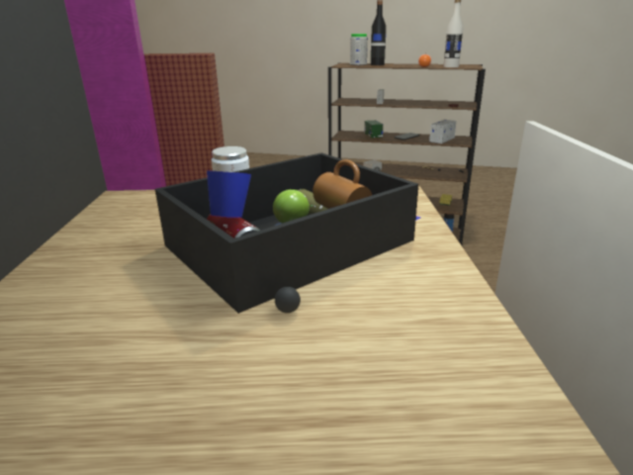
Quick one: the cup @ <227, 193> or the spot at <265, 178>, which is farther out from the camera? Return JSON. Answer: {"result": "spot at <265, 178>"}
Is the ball @ <287, 300> further away from the camera than the mug @ <338, 187>? Return JSON. Answer: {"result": false}
From the camera, how far is the spot at <309, 185> (metres)? Return JSON. Answer: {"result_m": 1.075}
How big is the depth gap between the spot at <151, 199> and the spot at <522, 420> (metres)? Return JSON. Answer: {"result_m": 0.653}
please estimate depth for the spot at <591, 161>
I need it in metres. Return JSON. Answer: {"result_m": 0.901}
Need the closer of the spot at <264, 284> and the spot at <560, 175> to the camera. Return JSON. Answer: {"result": "spot at <264, 284>"}
